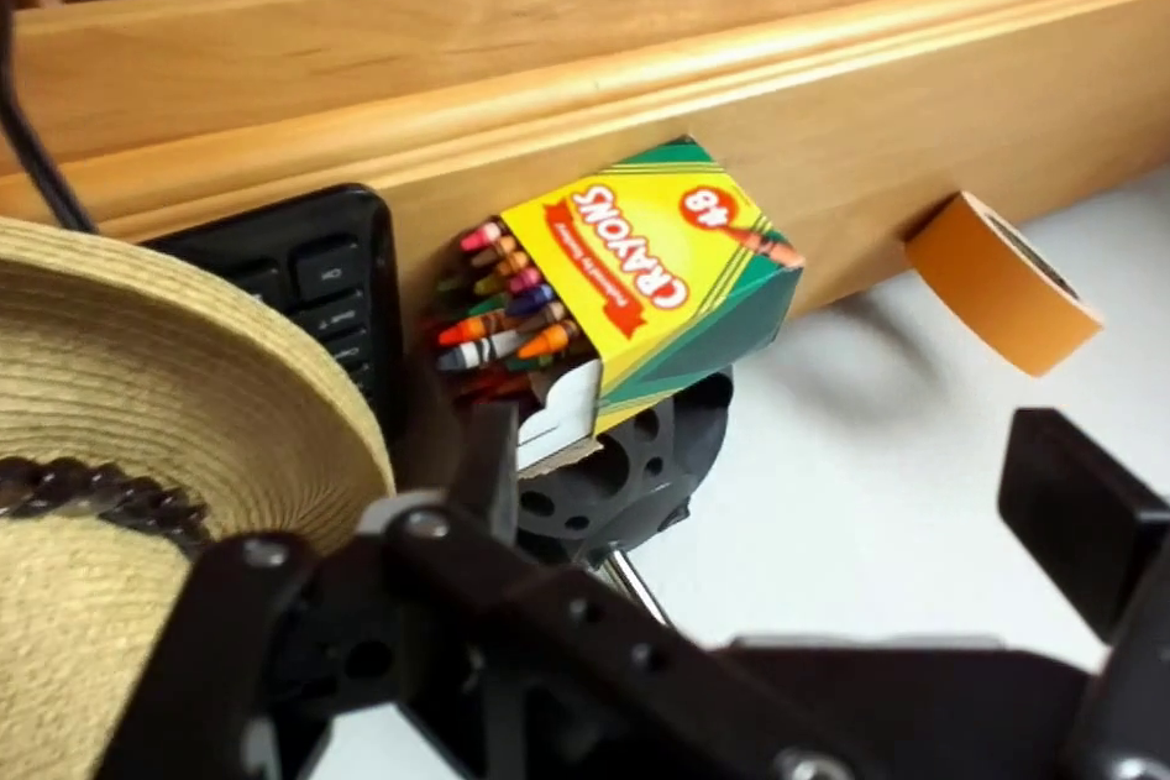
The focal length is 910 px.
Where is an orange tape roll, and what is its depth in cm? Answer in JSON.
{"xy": [1006, 286], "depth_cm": 54.4}
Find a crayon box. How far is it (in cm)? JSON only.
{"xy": [640, 273], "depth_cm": 32.0}
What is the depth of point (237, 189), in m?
0.262
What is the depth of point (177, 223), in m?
0.251
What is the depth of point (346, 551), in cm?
11.7
